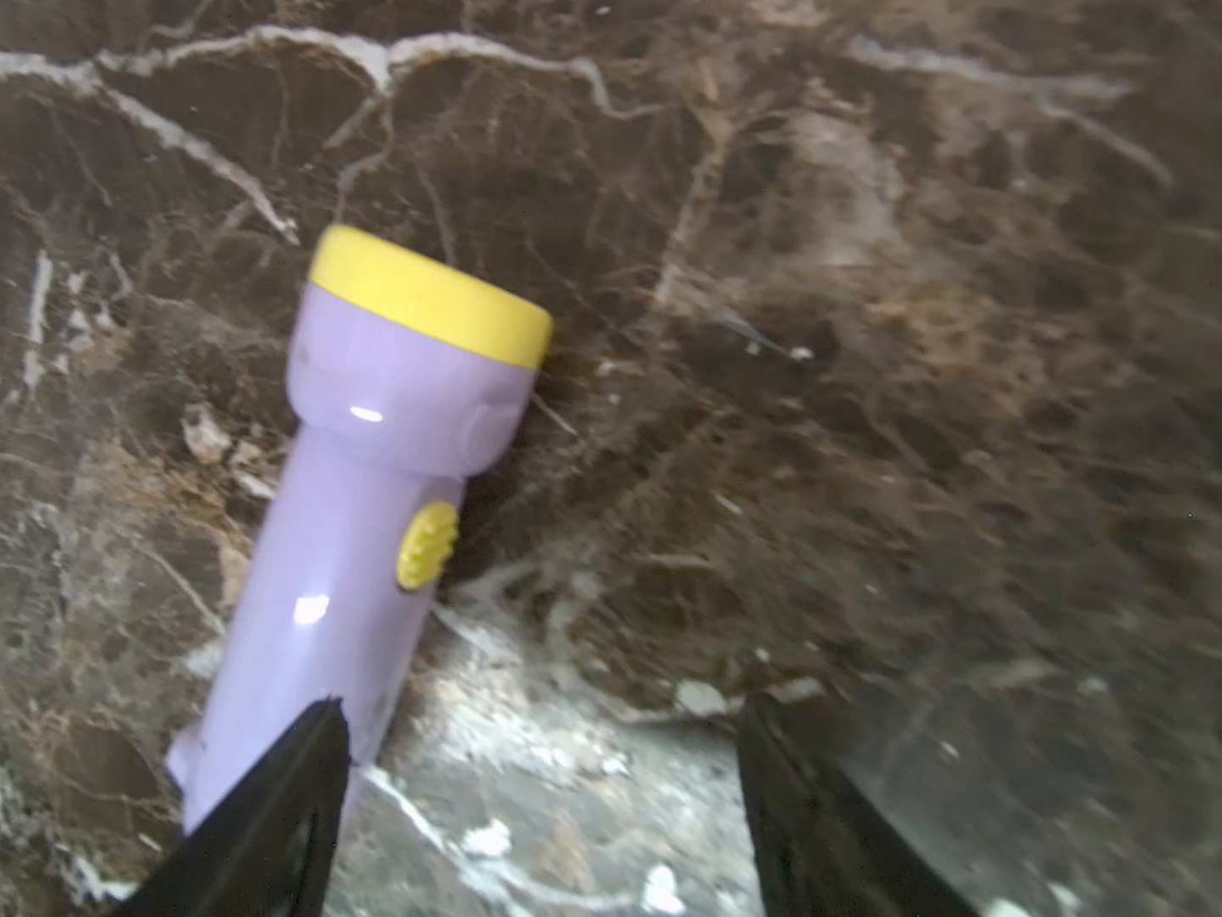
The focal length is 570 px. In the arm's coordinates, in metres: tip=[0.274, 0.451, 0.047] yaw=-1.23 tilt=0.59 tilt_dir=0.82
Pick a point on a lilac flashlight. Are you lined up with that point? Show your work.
Lilac flashlight: at (363, 514)
Where the gripper would land: (586, 657)
Gap right in the image: about -0.032 m
Gap up in the image: about 0.033 m
Image right, in the arm's axes = (cos(yaw), sin(yaw)) = (cos(-1.23), sin(-1.23)) = (0.334, -0.942)
Image up, in the arm's axes = (-sin(yaw), cos(yaw)) = (0.942, 0.334)
Move = gap right * image right + gap up * image up = -0.032 * (0.334, -0.942) + 0.033 * (0.942, 0.334) = (0.020, 0.041) m
New position = tip + move = (0.274, 0.451) + (0.020, 0.041) = (0.294, 0.492) m
Distance to move = sqrt(0.020^2 + 0.041^2) = 0.046 m
Lined up (within 0.02 m)? 0.046 >= 0.02, so no
